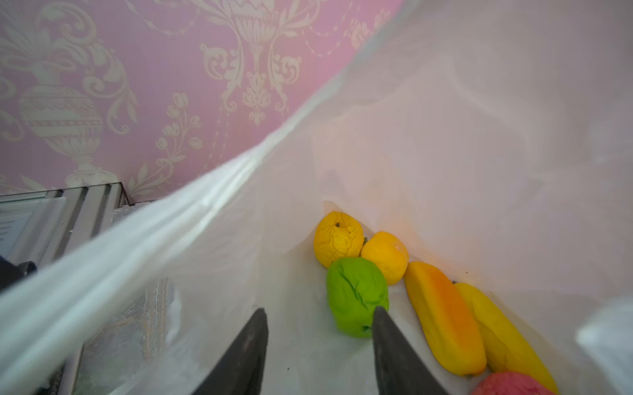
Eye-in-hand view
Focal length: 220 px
**how far away is the surface at x=244, y=15 from the surface at x=243, y=368**
44.8 cm

**how far away is the surface at x=103, y=356 from the surface at x=96, y=54**
35.4 cm

**how far away is the surface at x=255, y=44 from the surface at x=244, y=18**
3.8 cm

**What's the distance from my viewpoint to the surface at x=103, y=356?**
20.6 cm

**From the camera's point of view, is the surface at x=255, y=44 or the surface at x=286, y=289 farther away?**
the surface at x=255, y=44

